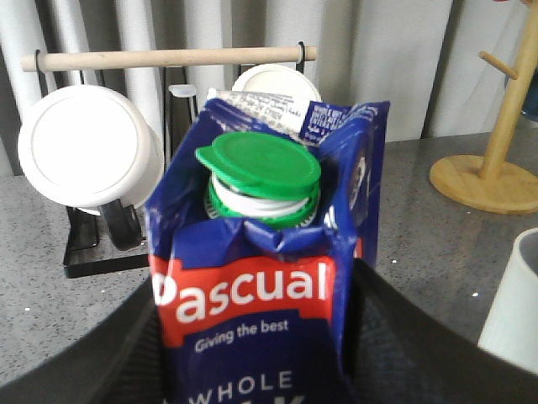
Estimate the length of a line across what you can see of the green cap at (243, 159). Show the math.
Actual size ≈ 2.8 cm
Edge pixels: (202, 147), (317, 181)
Size in the image = sqrt((317 - 202)^2 + (181 - 147)^2) = 120 px
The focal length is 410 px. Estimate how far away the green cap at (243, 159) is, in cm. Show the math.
Distance = focal length * actual size / size in the image = 410 * 2.8 / 120 = 9.6 cm
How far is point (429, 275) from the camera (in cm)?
37.7
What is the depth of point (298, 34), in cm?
51.2
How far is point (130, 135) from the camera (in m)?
0.287
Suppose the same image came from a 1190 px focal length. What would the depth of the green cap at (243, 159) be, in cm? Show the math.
Distance = focal length * actual size / size in the image = 1190 * 2.8 / 120 = 27.8 cm
